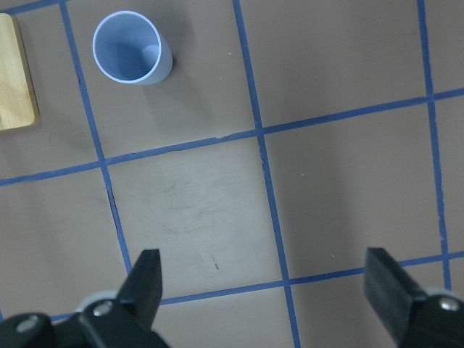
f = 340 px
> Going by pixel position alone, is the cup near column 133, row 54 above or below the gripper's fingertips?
above
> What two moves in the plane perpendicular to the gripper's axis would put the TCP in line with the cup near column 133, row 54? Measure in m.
left by 0.164 m; up by 0.134 m
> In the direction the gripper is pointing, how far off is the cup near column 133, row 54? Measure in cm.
approximately 33.9 cm
